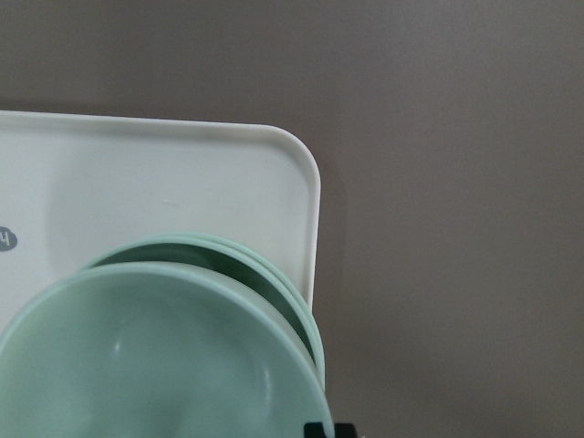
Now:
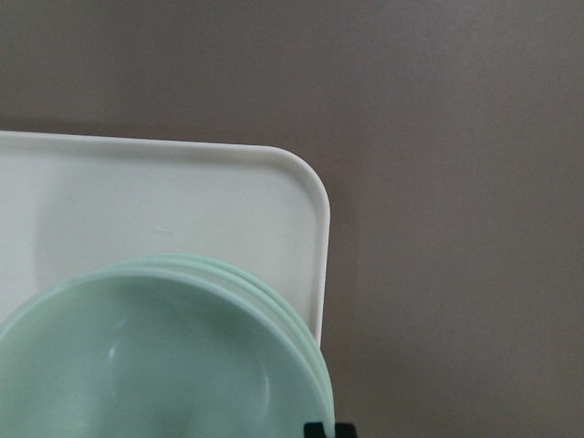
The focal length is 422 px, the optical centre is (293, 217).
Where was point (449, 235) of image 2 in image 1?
[427, 206]
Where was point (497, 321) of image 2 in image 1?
[471, 283]
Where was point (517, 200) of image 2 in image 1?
[487, 173]
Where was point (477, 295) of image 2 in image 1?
[453, 259]
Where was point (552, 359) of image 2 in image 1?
[520, 316]
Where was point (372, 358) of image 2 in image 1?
[359, 317]
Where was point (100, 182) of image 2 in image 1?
[111, 158]
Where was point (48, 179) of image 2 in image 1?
[63, 156]
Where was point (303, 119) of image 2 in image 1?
[296, 101]
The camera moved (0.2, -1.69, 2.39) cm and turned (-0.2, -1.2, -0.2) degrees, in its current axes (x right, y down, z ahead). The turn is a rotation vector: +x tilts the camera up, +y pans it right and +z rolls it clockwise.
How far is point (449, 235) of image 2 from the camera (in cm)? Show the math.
Match in image 1: (427, 206)
Lens distortion: small
Corrected for the turn = (427, 206) rotated by (0.2, 1.2, 0.2) degrees = (437, 205)
Shift in y = 205 - 235 = -30 px
Pixels from centre = 205 - 217 = -12 px
Depth = (focal length * move down - pixels from centre * move ahead) / shift = (422 * (-1.69) - (-12) * 2.39) / (-30) = (-713.18 - (-28.68)) / (-30) = -684.5 / (-30) = 22.8 cm
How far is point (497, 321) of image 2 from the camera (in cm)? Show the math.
Match in image 1: (471, 283)
Lens distortion: small
Corrected for the turn = (471, 283) rotated by (0.2, 1.2, 0.2) degrees = (481, 283)
Shift in y = 283 - 321 = -38 px
Pixels from centre = 283 - 217 = 66 px
Depth = (focal length * move down - pixels from centre * move ahead) / shift = (422 * (-1.69) - 66 * 2.39) / (-38) = (-713.18 - 157.74) / (-38) = -870.92 / (-38) = 22.9 cm
